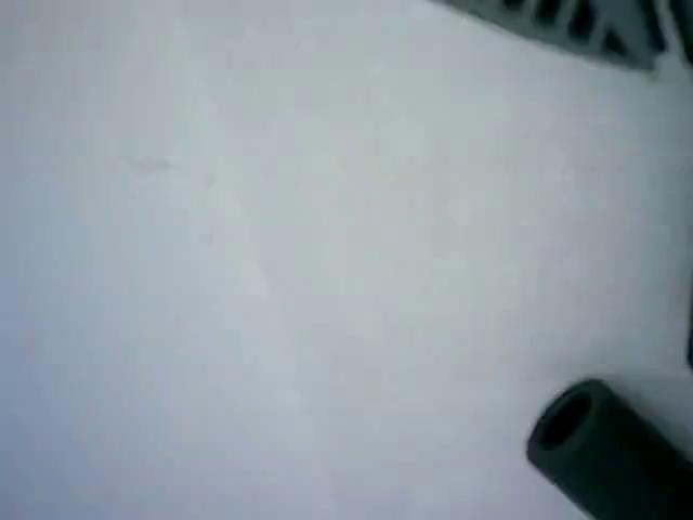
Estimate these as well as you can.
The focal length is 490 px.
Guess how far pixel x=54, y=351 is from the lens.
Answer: Its depth is about 19 cm.
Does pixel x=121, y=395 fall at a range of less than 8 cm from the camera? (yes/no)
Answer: No.
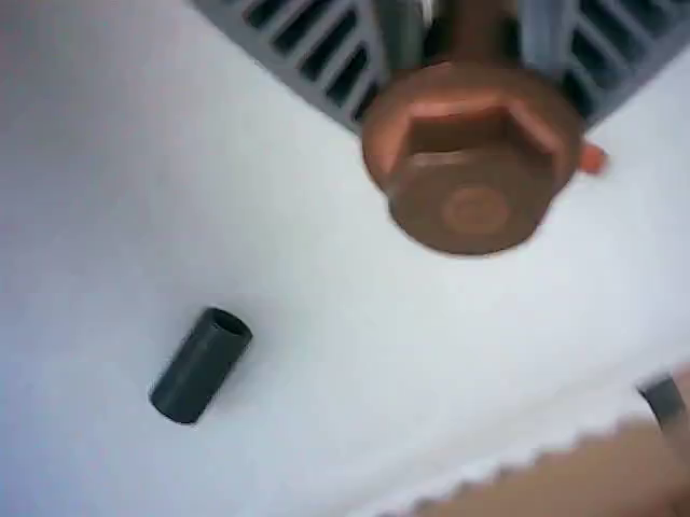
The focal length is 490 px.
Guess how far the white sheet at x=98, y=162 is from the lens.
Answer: Its depth is about 34 cm.
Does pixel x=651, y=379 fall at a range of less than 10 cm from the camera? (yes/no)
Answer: No.
